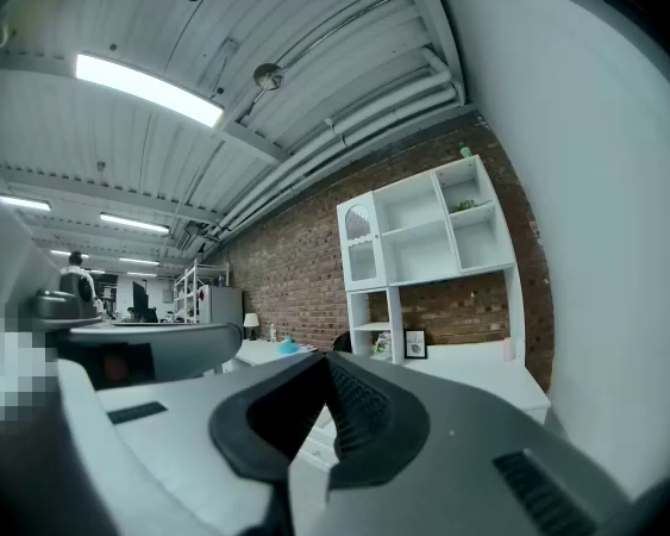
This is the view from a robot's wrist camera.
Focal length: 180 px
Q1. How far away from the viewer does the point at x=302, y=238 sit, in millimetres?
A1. 1975 millimetres

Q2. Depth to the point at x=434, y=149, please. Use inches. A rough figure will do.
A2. 47 inches

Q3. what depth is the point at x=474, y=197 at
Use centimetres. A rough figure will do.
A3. 98 centimetres

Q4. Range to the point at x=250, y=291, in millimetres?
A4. 2542 millimetres

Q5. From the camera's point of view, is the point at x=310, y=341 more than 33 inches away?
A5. yep

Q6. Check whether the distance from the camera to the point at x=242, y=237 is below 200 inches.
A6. yep

